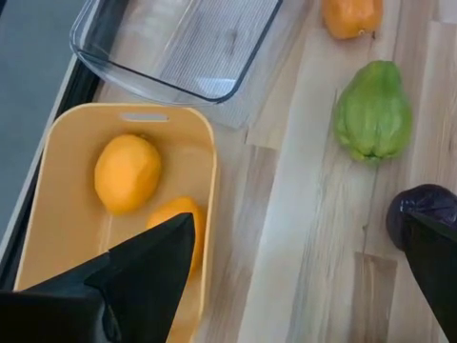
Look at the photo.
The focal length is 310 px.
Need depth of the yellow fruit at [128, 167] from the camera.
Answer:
The depth is 0.275 meters.
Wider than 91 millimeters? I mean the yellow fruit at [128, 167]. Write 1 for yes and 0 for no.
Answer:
0
